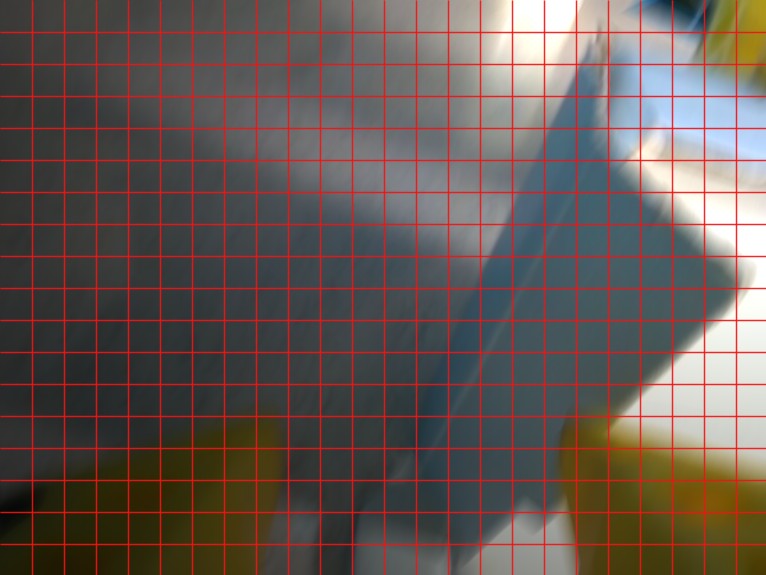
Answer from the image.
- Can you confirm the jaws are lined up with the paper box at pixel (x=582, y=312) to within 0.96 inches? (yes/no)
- No.
